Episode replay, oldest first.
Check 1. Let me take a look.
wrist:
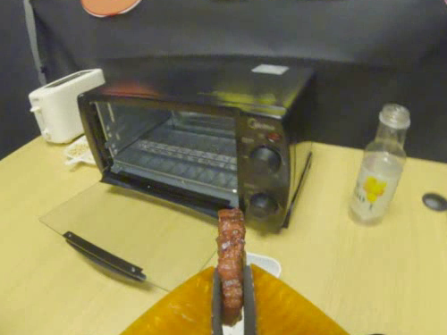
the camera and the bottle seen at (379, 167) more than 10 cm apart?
yes
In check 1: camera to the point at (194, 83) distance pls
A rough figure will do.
41 cm
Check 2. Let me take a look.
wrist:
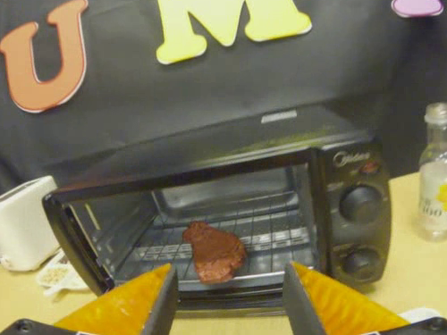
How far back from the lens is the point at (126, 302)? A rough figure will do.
10 cm
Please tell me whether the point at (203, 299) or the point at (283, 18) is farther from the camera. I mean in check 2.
the point at (283, 18)
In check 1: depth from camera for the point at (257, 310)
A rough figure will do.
10 cm
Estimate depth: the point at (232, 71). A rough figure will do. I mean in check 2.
58 cm
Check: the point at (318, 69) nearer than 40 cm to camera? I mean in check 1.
no
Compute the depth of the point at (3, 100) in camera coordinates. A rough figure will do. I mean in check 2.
59 cm
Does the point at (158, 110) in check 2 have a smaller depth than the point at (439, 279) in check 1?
no
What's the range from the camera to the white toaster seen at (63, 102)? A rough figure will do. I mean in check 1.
69 cm
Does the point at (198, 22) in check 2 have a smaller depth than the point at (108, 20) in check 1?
yes
